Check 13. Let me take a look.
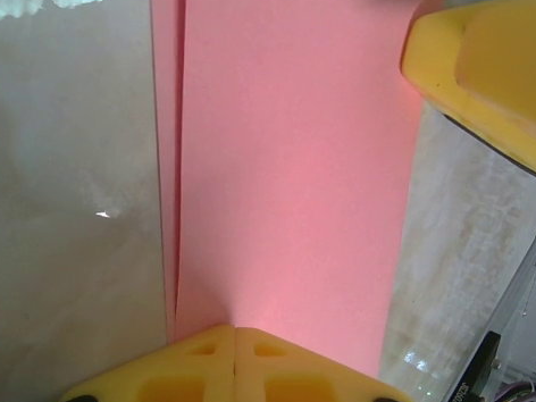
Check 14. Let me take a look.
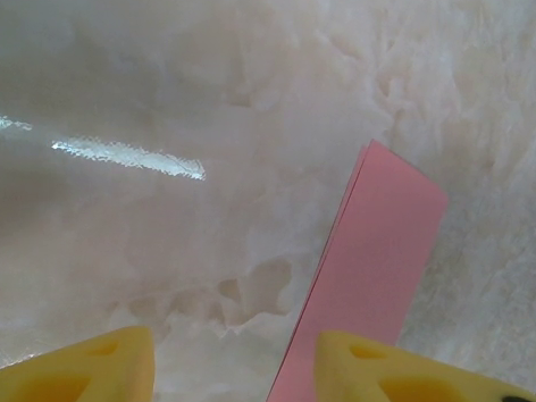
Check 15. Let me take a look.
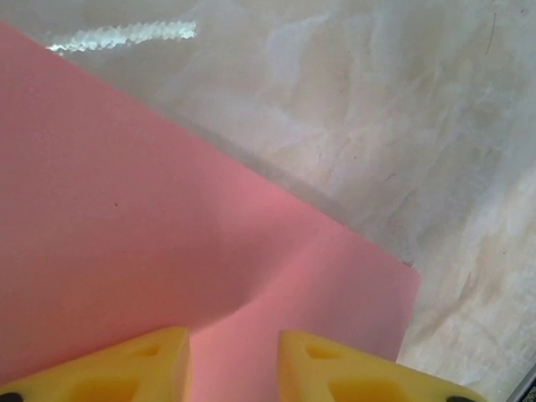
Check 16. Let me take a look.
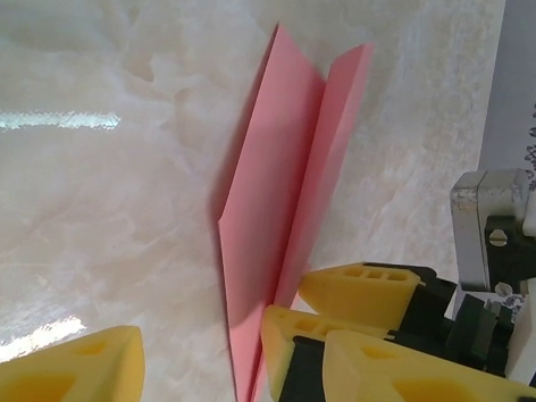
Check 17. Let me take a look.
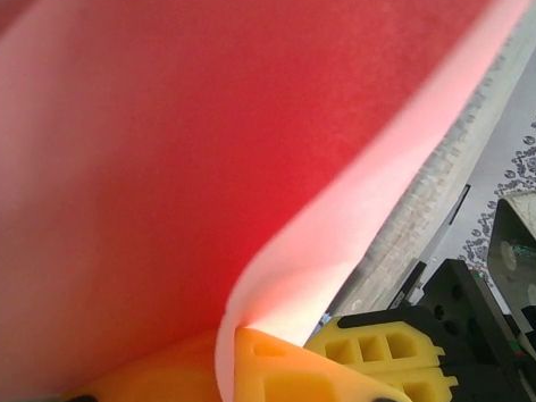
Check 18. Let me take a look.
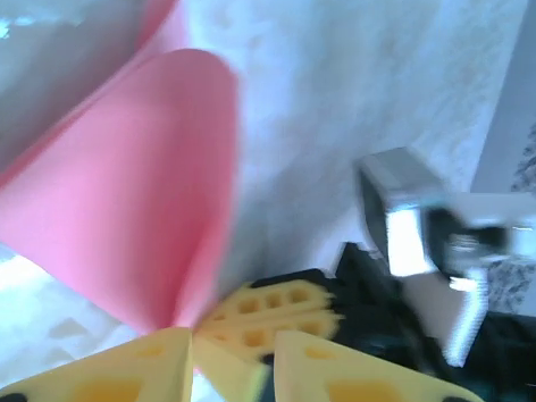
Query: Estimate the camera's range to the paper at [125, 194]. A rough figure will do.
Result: 133 mm.
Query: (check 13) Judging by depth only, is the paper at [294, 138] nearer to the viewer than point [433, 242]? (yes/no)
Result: Yes.
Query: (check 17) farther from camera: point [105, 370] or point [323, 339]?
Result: Point [323, 339].
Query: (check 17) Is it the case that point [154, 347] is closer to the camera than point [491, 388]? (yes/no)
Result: Yes.
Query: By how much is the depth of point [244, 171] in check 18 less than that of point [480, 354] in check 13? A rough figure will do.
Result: 220 mm.
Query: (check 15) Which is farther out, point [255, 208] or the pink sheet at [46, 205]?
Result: Point [255, 208].
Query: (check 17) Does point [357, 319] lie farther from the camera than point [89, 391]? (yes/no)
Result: Yes.
